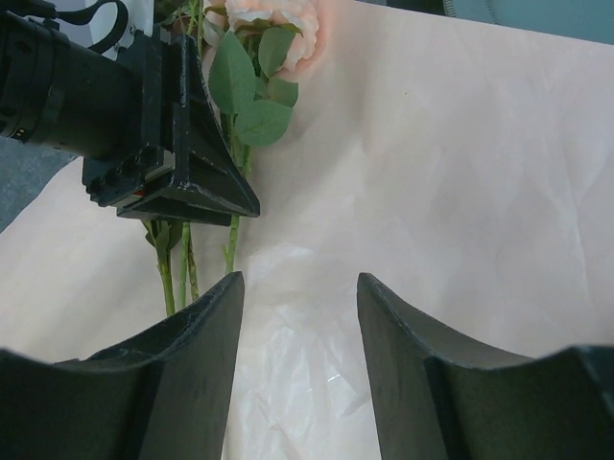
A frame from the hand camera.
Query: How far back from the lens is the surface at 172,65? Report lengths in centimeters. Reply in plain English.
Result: The camera is separated from the surface at 172,65 by 22.0 cm.
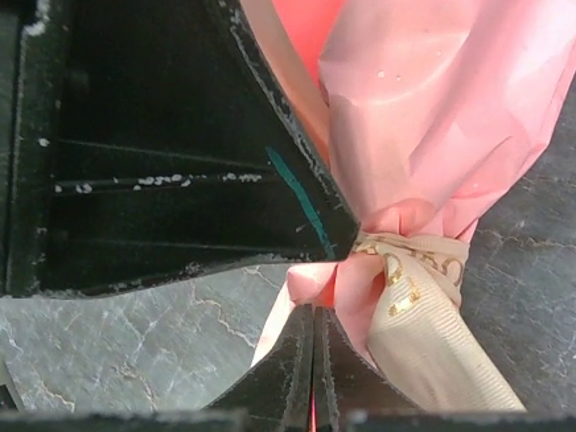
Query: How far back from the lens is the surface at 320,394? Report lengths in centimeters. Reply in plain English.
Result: The camera is separated from the surface at 320,394 by 8.4 cm.
